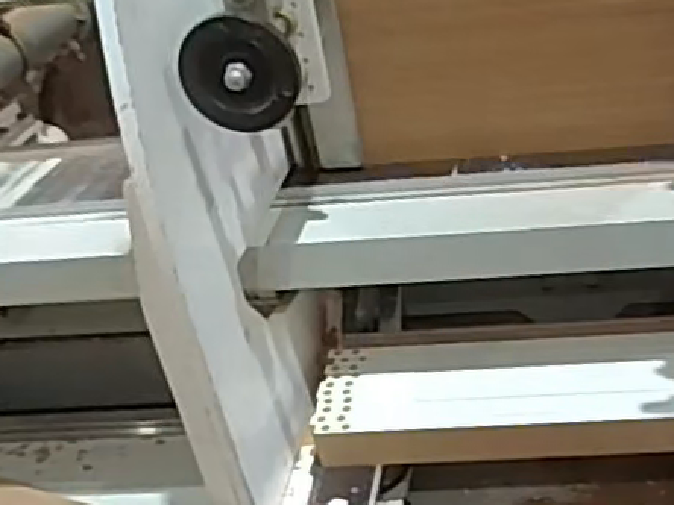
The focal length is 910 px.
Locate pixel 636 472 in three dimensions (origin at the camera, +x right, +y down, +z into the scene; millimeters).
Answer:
(297, 219, 860)

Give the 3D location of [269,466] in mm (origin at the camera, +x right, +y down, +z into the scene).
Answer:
(-55, 179, 766)

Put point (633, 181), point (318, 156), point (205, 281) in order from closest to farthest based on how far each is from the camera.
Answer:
point (205, 281) < point (633, 181) < point (318, 156)

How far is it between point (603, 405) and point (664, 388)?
5.6 cm

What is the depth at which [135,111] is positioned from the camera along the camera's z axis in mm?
585

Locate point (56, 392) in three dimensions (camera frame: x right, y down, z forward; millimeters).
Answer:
(-373, 192, 1300)

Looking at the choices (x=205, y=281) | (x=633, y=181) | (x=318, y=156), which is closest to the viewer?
(x=205, y=281)

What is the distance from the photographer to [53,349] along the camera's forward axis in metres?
1.28

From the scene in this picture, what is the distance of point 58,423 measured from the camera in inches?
44.50

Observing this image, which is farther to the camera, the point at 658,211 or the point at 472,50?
the point at 472,50

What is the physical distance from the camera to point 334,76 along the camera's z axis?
32.20 inches

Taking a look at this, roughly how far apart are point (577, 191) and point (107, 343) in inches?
29.53

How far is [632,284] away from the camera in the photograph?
102.2 cm

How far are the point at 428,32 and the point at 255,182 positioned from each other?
7.96 inches

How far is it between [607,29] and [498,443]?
0.37 metres

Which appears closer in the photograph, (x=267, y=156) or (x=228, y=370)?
(x=228, y=370)

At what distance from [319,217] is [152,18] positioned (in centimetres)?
25.2

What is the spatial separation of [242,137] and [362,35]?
147 millimetres

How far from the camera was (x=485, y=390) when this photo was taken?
31.53 inches

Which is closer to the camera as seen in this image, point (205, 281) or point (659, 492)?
point (205, 281)

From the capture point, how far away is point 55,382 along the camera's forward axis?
1298 millimetres

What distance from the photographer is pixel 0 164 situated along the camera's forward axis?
99.6cm

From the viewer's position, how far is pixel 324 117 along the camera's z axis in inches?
33.06
